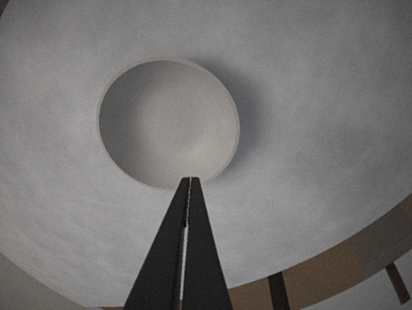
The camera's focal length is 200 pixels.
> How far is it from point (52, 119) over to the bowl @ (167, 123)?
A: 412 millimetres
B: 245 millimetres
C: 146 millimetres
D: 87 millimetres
C
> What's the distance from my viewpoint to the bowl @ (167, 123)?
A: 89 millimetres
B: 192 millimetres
B
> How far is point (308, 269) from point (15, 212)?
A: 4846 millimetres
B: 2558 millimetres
B
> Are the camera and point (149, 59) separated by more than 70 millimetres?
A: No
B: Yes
B
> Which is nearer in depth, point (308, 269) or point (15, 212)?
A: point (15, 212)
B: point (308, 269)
A
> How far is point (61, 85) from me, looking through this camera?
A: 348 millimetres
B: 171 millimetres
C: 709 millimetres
B
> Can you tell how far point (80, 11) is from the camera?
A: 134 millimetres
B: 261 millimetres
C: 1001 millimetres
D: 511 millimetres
A
